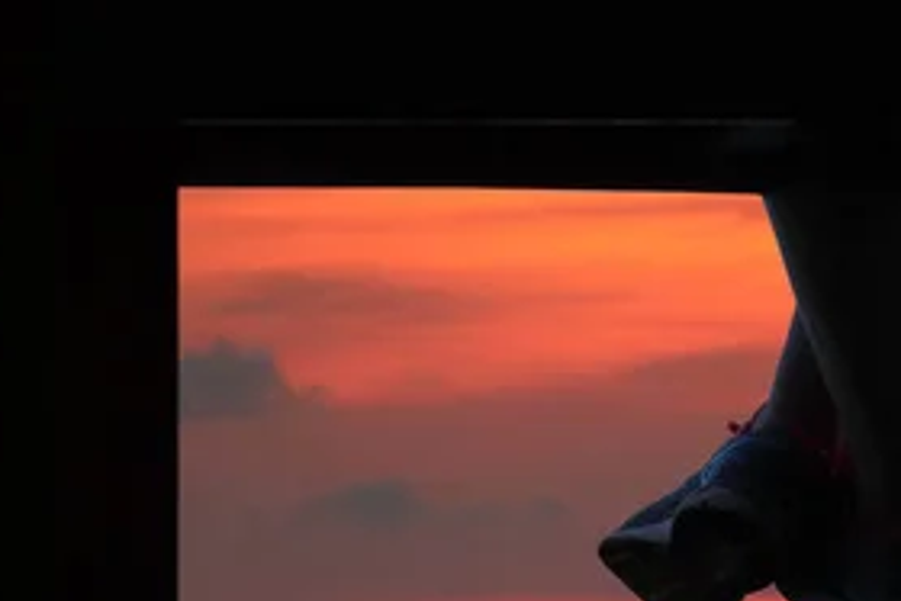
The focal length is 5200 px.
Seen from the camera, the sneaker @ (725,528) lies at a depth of 15 ft.
